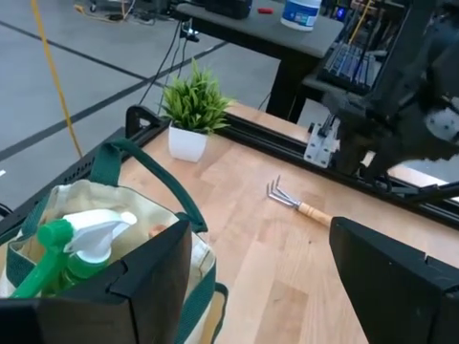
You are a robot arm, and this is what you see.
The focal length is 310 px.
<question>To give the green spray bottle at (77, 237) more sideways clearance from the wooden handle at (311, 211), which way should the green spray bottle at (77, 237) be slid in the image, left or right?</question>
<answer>left</answer>
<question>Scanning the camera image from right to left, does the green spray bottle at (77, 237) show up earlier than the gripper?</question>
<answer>no</answer>
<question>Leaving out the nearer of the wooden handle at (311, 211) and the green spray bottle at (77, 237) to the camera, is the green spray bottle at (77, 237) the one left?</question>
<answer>no</answer>
